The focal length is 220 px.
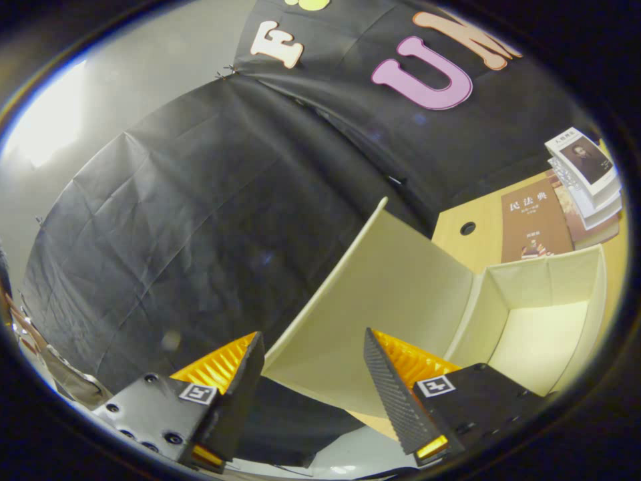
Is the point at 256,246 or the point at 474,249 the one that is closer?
the point at 474,249

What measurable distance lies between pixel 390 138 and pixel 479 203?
461 mm

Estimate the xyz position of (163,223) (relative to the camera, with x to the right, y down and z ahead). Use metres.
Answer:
(-0.547, -0.075, 0.626)

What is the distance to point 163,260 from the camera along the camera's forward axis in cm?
60.0

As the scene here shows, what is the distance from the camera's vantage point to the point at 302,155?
822 mm

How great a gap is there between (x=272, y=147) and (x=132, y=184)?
0.61m

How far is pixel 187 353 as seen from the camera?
1.788 ft

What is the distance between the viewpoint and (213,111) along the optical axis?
0.76 m

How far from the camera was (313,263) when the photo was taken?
0.74 meters

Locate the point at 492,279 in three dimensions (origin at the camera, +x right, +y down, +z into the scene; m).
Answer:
(0.267, 0.065, 0.257)

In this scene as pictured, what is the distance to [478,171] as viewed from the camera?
652 mm

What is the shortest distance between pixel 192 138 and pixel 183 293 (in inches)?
27.83

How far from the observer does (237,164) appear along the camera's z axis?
74.5 centimetres

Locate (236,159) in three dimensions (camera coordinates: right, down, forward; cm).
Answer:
(-31.8, -35.8, 74.7)

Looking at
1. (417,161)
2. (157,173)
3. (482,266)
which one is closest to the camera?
(482,266)

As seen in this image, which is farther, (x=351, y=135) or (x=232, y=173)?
(x=351, y=135)

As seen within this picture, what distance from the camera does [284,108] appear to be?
834 millimetres

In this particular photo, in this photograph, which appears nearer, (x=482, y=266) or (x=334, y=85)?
(x=482, y=266)

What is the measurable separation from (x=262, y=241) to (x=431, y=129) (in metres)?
0.79

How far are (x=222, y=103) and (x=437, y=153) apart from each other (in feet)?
3.25

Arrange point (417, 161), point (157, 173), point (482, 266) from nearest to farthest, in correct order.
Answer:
point (482, 266), point (157, 173), point (417, 161)

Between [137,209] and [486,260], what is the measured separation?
1136 millimetres

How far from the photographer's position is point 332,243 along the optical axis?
777 millimetres
